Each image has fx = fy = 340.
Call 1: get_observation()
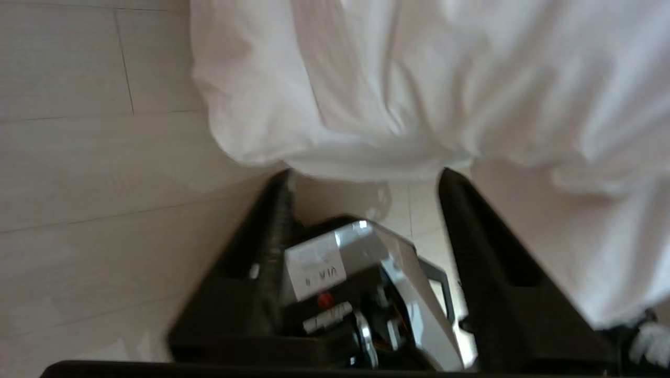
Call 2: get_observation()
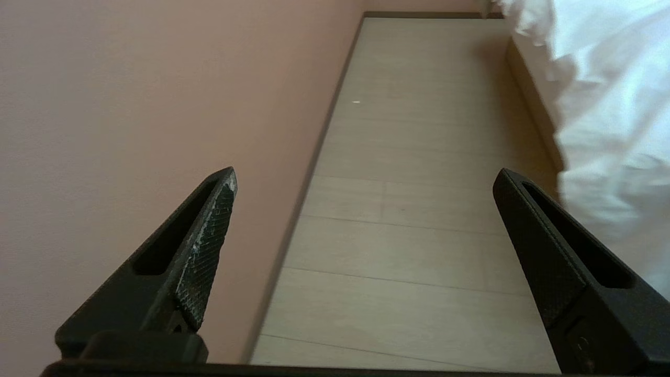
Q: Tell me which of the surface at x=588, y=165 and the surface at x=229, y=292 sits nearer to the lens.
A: The surface at x=588, y=165 is closer.
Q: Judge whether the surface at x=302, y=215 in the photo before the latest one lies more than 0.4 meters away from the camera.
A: yes
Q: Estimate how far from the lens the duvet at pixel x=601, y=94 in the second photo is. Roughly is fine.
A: Around 0.50 meters.
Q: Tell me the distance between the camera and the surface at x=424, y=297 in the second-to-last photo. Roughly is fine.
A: Looks like 0.70 meters.
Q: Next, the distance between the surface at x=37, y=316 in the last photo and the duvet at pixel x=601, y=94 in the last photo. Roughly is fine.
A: The distance is about 0.72 meters.
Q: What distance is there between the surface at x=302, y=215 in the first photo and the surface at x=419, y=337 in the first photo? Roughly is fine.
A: Best guess: 0.38 meters.
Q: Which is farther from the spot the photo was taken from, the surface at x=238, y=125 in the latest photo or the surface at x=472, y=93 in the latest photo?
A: the surface at x=472, y=93 in the latest photo
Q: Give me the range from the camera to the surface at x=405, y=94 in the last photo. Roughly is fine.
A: Estimated at 1.54 meters.
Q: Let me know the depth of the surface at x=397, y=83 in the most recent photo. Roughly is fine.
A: Close to 1.61 meters.
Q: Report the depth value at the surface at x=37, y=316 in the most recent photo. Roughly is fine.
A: It's roughly 0.28 meters from the lens.
